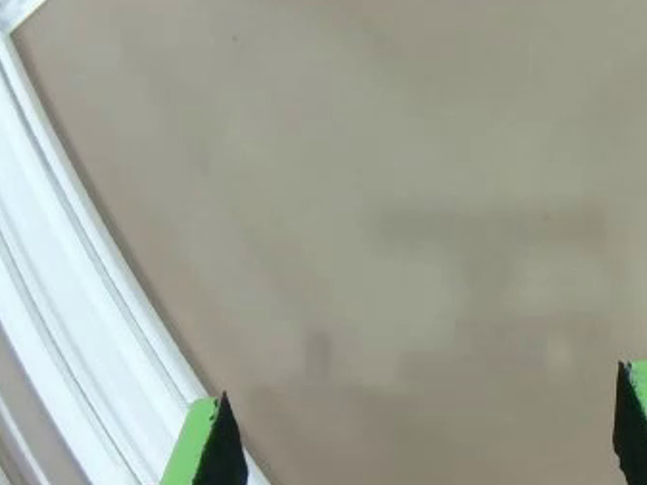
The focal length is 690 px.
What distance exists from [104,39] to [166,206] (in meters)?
0.082

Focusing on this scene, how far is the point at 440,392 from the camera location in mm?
241

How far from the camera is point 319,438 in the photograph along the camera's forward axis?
0.251 metres

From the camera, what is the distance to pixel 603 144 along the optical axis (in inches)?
9.12

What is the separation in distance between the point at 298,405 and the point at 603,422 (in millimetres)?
111

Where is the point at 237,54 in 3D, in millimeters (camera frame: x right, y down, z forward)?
(-36, -74, 269)

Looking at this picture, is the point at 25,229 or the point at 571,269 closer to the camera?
the point at 571,269

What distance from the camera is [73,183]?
0.281m

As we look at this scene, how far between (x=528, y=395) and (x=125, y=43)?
216 millimetres

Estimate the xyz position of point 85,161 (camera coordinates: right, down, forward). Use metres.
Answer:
(-0.102, -0.033, 0.283)

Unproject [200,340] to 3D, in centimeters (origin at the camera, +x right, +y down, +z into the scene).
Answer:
(-4.8, 3.8, 26.5)

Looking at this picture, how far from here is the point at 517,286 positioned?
0.777 feet

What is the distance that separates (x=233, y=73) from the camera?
0.882 ft

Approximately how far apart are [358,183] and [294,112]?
0.038 meters

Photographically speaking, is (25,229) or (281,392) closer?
(281,392)

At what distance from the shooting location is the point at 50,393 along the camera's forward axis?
278 mm

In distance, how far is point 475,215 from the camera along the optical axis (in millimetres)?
242

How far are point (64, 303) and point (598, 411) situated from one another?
0.701 ft

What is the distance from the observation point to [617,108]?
0.231 meters

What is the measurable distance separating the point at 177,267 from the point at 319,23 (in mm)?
110

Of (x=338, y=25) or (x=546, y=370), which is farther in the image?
(x=338, y=25)
